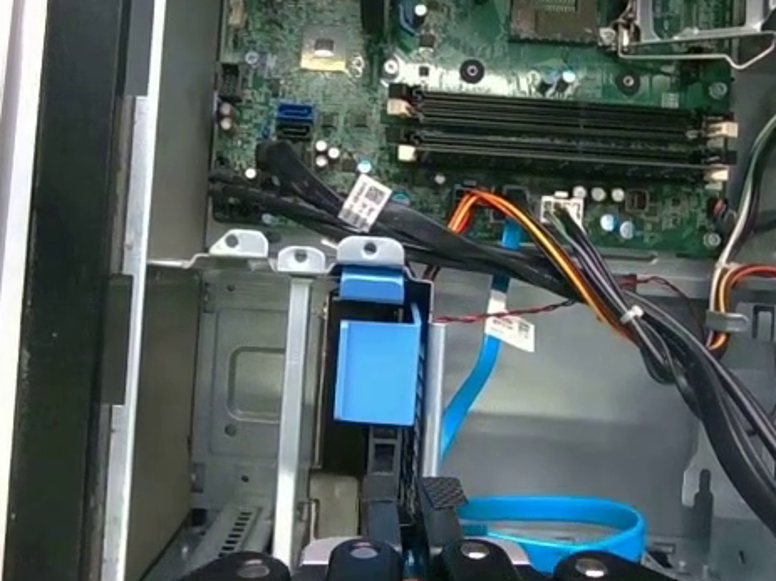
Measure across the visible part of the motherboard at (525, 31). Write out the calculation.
Physical span ≈ 23.3 cm
Opposite edges: (227, 4), (722, 50)
Apparent span = √((722 − 227)² + (50 − 4)²) = 497 px
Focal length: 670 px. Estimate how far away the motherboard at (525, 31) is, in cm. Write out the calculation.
Distance from the camera = focal length × physical span / apparent span = 670 × 23.3 / 497 = 31.4 cm
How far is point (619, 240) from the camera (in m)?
0.314
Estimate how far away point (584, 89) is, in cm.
31.7
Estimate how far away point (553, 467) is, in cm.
32.9
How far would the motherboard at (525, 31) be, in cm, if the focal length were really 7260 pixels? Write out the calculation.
Distance from the camera = focal length × physical span / apparent span = 7260 × 23.3 / 497 = 340.4 cm
